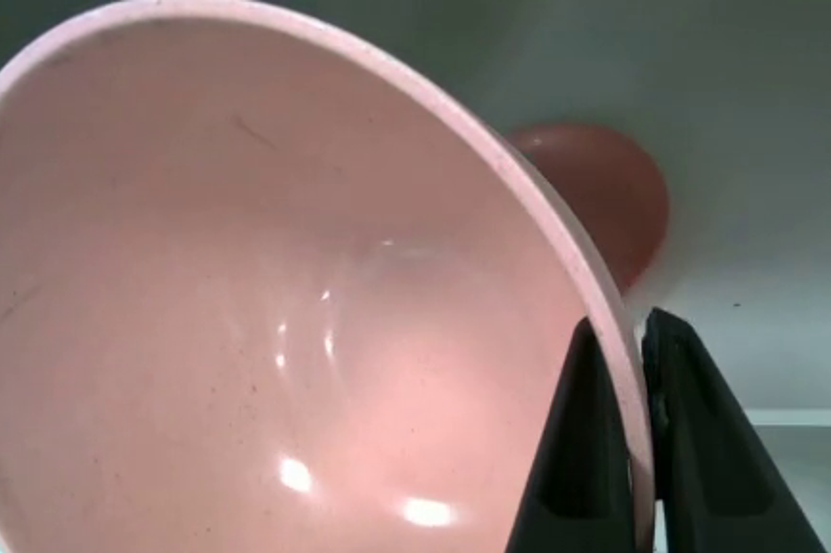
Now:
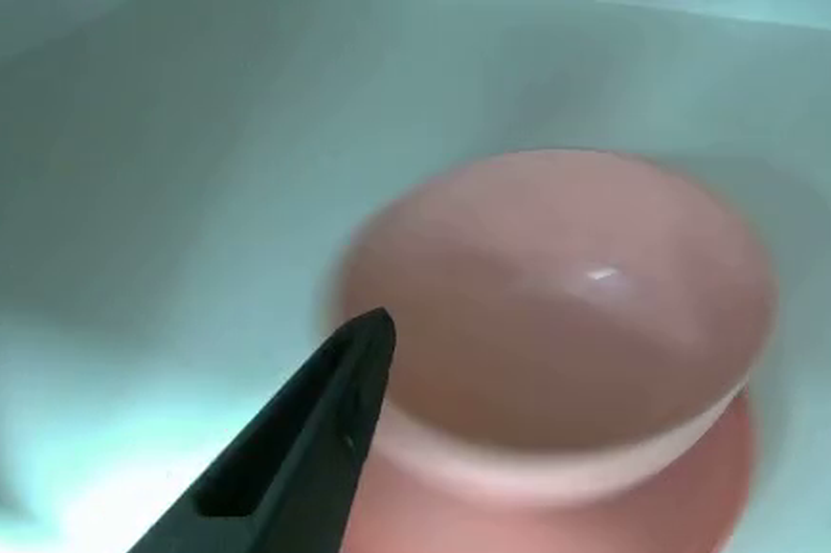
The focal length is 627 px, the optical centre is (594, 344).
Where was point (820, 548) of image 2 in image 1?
[730, 253]
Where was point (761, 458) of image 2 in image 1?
[682, 216]
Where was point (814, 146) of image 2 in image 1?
out of view
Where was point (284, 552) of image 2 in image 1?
on the gripper
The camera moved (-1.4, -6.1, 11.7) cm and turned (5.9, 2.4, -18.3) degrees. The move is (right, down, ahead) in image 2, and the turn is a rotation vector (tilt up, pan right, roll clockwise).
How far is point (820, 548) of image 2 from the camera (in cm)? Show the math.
Match in image 1: (730, 253)
Lens distortion: small
With the camera's turn undone = (730, 253) rotated by (-5.9, -2.4, 18.3) degrees = (714, 360)
Shift in y = 360 − 548 = -188 px
Pixels from centre = 360 − 344 = 16 px
Depth = (focal length × move down − pixels from centre × move ahead) / shift = (627 × (-6.1) − 16 × 11.7) / (-188) = (-3824.7 − 187.2) / (-188) = -4011.9 / (-188) = 21.3 cm
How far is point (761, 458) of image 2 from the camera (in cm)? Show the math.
Match in image 1: (682, 216)
Lens distortion: small
With the camera's turn undone = (682, 216) rotated by (-5.9, -2.4, 18.3) degrees = (680, 311)
Shift in y = 311 − 458 = -147 px
Pixels from centre = 311 − 344 = -33 px
Depth = (focal length × move down − pixels from centre × move ahead) / shift = (627 × (-6.1) − (-33) × 11.7) / (-147) = (-3824.7 − (-386.1)) / (-147) = -3438.6 / (-147) = 23.4 cm
